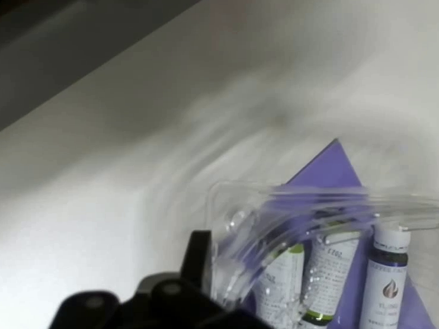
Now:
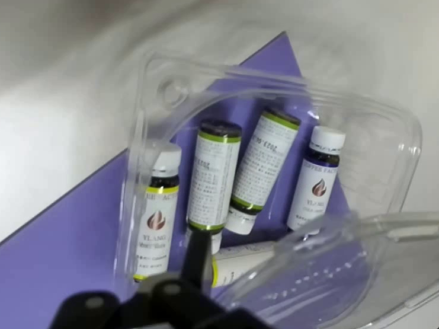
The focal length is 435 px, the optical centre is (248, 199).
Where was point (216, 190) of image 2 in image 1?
[284, 304]
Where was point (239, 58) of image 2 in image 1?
[292, 172]
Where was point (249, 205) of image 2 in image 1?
[319, 315]
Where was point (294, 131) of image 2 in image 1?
[357, 237]
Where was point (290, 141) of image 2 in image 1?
[354, 246]
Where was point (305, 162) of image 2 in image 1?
[372, 264]
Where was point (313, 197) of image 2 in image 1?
[385, 300]
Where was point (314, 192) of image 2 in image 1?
[386, 294]
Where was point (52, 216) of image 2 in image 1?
out of view
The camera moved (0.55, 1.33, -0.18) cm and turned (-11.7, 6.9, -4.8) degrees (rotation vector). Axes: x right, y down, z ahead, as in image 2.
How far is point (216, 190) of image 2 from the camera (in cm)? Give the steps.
Match in image 1: (284, 304)
Lens distortion: small
Without the rotation = (284, 304) rotated by (11.7, -6.9, 4.8) degrees = (226, 213)
Disparity in y = 213 − 190 = 23 px
Pixels from centre = 213 − 199 = 14 px
Depth = (focal length × move down − pixels from centre × move ahead) / disparity = (435 × 1.33 − 14 × (-0.18)) / 23 = (578.55 − (-2.52)) / 23 = 581.07 / 23 = 25.3 cm
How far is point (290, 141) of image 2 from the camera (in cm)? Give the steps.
Match in image 1: (354, 246)
Lens distortion: small
Without the rotation = (354, 246) rotated by (11.7, -6.9, 4.8) degrees = (299, 163)
Disparity in y = 163 − 141 = 22 px
Pixels from centre = 163 − 199 = -36 px
Depth = (focal length × move down − pixels from centre × move ahead) / disparity = (435 × 1.33 − (-36) × (-0.18)) / 22 = (578.55 − 6.48) / 22 = 572.07 / 22 = 26.0 cm
